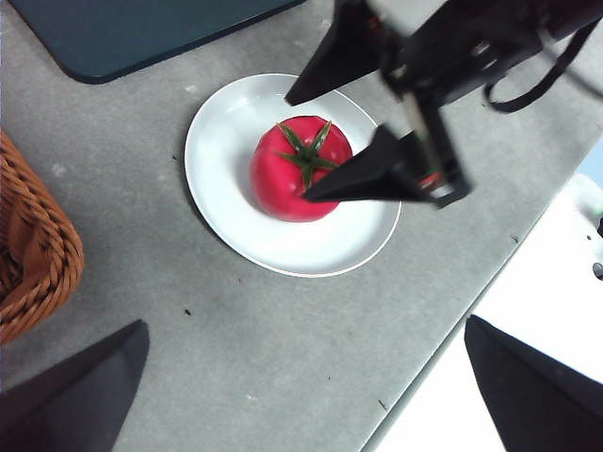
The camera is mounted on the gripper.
Is the arm lined up on the tomato at (302, 148), give or take 4 cm?

Yes.

Tell me whether the jaws would still fall short of the basket at (40, 244) once pushed 7 cm along their axis.

Yes.

Robot, how far forward along the approach axis is the plate at (332, 245) from your fingertips, in centimeters? Tell me briefly.

Something like 22.2 cm.

How much do the fingers need to go left or right to get in line with the plate at (332, 245), in centimeters? Tell me briefly.

That's 1.8 cm to the right.

Quick one: is the basket at (40, 244) leftward of the tool tip?

Yes.

